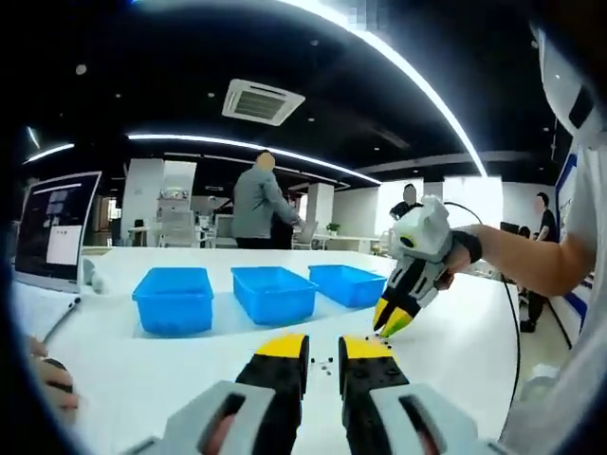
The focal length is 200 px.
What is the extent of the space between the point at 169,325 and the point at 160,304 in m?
0.032

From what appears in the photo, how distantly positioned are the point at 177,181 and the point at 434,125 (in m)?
4.669

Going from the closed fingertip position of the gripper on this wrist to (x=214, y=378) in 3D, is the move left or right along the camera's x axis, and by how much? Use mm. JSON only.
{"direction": "left", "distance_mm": 99}

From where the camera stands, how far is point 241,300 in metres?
0.336

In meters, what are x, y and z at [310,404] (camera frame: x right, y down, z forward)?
(-0.006, 0.140, 0.136)

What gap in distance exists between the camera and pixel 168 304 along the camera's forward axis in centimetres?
19.7

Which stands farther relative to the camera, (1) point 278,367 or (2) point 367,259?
(2) point 367,259

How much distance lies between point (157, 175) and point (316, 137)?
11.859 ft

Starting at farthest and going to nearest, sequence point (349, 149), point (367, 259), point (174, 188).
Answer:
point (349, 149) > point (174, 188) > point (367, 259)

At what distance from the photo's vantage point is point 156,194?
3.288m

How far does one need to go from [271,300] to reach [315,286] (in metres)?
0.080

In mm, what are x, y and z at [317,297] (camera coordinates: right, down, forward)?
(-1, 113, 433)

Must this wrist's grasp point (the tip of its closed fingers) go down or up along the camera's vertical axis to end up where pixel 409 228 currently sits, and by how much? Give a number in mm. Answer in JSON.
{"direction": "up", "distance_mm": 73}

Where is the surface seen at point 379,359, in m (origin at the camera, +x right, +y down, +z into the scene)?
(0.030, 0.055, 0.082)

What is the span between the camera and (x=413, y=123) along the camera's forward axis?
240.0 centimetres

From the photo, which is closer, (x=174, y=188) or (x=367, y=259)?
(x=367, y=259)

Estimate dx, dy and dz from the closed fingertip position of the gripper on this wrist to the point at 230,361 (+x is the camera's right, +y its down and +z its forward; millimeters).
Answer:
(-94, 78, 56)

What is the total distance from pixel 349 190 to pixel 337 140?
8.611 feet

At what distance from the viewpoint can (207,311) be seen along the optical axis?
23.2 cm

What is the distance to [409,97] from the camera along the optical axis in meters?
1.787

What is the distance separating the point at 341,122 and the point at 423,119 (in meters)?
1.289

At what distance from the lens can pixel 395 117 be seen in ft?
7.620

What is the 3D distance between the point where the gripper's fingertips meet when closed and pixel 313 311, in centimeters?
22.2

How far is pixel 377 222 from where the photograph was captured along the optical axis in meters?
5.221

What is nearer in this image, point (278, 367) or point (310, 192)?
point (278, 367)

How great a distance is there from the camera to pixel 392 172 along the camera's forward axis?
184.40 inches

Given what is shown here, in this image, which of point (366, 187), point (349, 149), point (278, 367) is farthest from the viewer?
point (366, 187)
